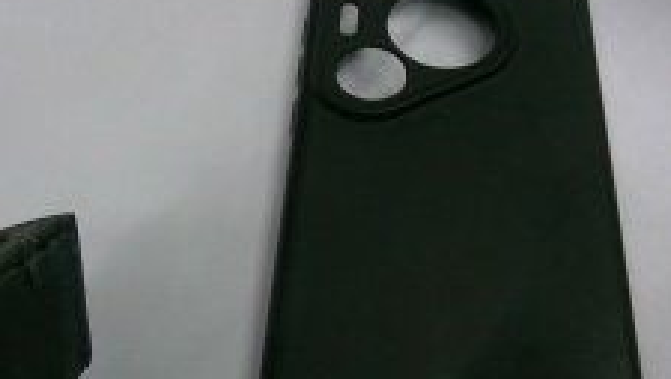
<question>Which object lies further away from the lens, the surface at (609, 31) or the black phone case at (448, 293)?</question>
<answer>The surface at (609, 31).</answer>
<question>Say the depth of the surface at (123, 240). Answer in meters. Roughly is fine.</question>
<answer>~0.15 meters.</answer>
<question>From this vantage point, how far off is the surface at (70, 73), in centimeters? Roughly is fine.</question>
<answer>~18 centimeters.</answer>
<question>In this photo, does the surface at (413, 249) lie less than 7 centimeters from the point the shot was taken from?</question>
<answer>No.</answer>
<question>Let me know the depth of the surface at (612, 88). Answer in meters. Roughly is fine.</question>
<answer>~0.18 meters.</answer>
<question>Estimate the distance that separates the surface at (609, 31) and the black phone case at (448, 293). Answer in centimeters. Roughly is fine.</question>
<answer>~10 centimeters.</answer>
